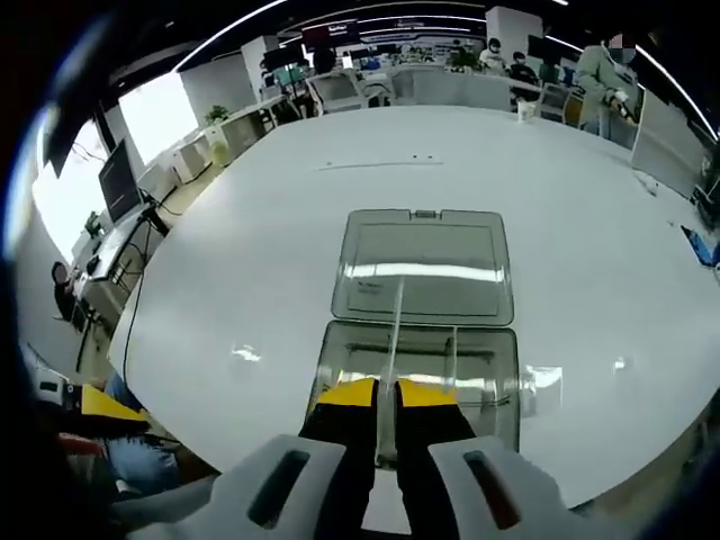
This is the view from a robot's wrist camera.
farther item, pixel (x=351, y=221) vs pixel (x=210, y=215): Pixel (x=210, y=215)
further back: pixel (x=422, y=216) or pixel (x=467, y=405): Pixel (x=422, y=216)
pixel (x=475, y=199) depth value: 36 cm
